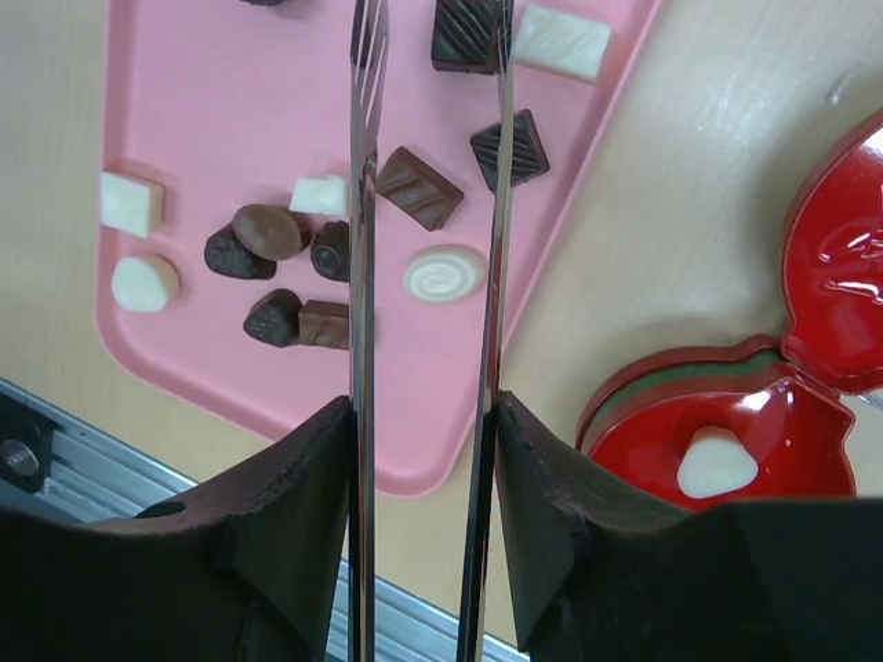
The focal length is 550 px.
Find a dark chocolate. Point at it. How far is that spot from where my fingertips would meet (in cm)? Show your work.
Where the fingertips would meet: at (425, 405), depth ≈ 14.9 cm
Dark chocolate: at (271, 323), depth ≈ 26.8 cm
Forward = object depth - fingertip depth = 26.8 - 14.9 = 11.9 cm
Right of the fingertips ≈ -8.0 cm
Down from the fingertips ≈ -2.5 cm
Straight-line distance = sqrt(forward^2 + right^2 + down^2) = sqrt(11.9^2 + (-8.0)^2 + (-2.5)^2) = 14.6 cm
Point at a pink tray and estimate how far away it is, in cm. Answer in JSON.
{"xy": [228, 93], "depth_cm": 24.3}
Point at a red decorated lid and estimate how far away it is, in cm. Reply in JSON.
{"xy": [832, 265], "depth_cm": 19.5}
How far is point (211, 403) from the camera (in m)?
0.314
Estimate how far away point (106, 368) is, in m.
0.334
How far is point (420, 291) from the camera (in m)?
0.246
